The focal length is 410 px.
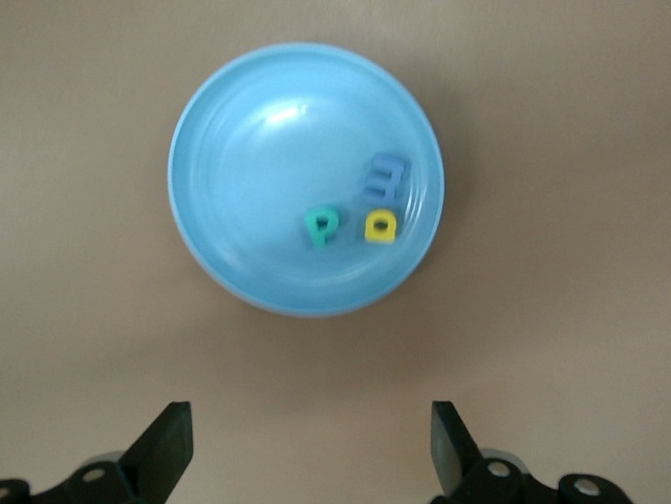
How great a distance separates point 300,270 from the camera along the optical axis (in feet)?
1.10

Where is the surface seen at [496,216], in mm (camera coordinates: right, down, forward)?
(124, -31, 318)

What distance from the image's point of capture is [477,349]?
370 millimetres

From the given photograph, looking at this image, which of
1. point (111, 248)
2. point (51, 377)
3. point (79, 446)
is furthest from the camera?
point (79, 446)

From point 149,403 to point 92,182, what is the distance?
22.8 cm

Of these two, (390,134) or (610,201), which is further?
(610,201)

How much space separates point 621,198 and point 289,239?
259 mm

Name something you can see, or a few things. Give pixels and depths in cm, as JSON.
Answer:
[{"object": "blue plate", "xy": [262, 158], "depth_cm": 30.1}]

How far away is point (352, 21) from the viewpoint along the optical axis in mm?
265

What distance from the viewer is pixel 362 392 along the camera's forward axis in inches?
15.55

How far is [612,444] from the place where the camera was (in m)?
0.41

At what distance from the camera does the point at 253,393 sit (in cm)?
40.0

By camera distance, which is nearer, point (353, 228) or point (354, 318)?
point (353, 228)

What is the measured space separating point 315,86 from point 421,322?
213mm

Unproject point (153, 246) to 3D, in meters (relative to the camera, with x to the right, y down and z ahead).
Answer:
(-0.154, -0.009, 0.337)

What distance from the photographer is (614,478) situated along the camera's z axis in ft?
1.42

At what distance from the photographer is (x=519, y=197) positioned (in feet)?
1.02

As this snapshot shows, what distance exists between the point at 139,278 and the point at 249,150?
0.15 m
